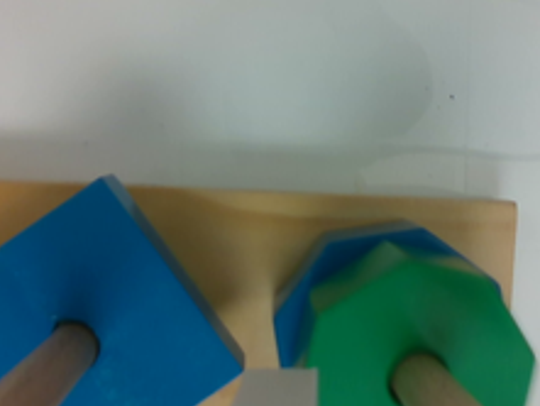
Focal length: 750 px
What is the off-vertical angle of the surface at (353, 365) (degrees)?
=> roughly 87 deg
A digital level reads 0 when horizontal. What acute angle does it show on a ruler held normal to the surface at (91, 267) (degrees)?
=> roughly 88 deg
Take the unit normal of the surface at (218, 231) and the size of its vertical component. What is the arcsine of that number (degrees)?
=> roughly 89 deg
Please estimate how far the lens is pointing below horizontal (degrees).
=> roughly 86 deg
